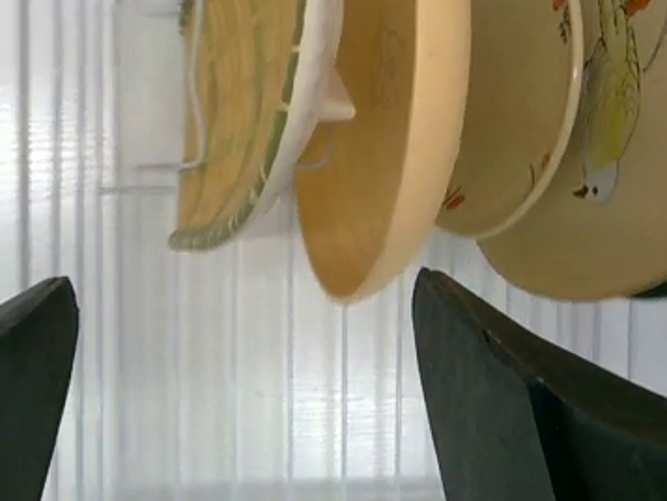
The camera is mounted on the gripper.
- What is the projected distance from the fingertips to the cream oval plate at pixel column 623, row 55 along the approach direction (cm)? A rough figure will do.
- 15 cm
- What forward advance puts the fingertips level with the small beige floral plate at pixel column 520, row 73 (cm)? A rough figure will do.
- 17 cm
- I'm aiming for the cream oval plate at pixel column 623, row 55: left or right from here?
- right
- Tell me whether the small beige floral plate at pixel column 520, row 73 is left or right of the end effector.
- right
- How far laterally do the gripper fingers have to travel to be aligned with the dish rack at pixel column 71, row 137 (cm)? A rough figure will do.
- 10 cm to the left
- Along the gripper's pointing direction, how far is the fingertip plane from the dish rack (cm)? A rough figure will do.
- 20 cm
